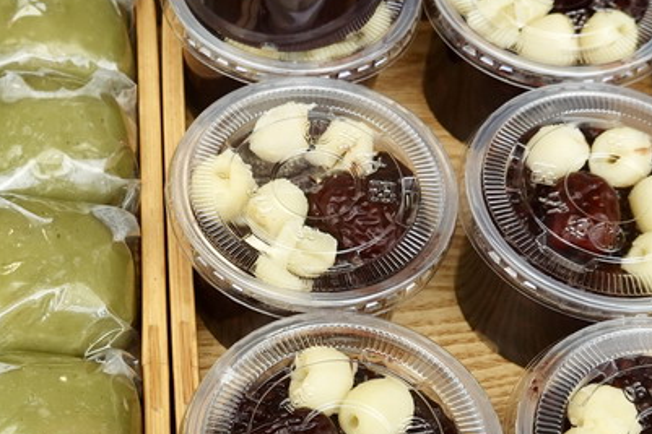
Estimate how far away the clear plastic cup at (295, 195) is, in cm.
38.4
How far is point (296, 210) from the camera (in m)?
0.359
